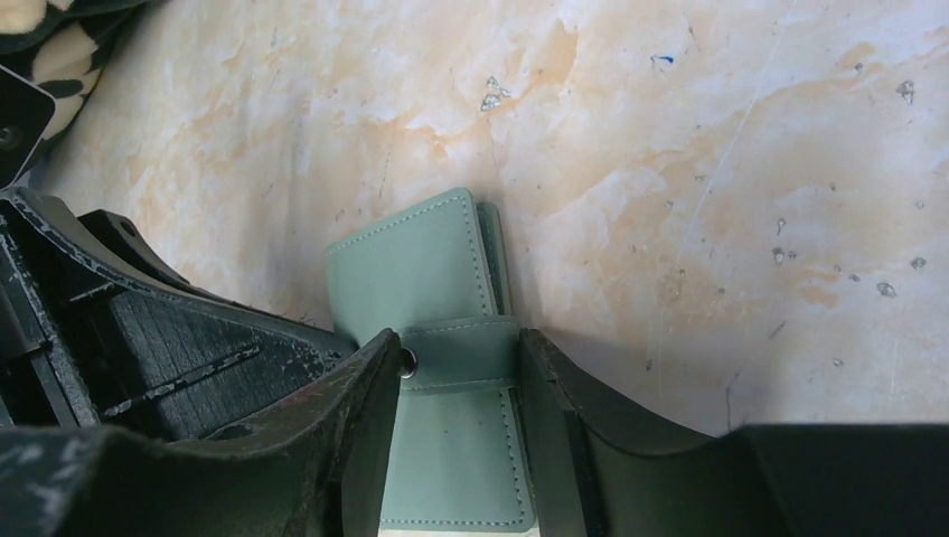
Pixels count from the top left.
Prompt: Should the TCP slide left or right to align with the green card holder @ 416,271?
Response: From what I can see, left.

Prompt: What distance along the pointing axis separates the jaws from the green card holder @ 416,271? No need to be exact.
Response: 2 cm more.

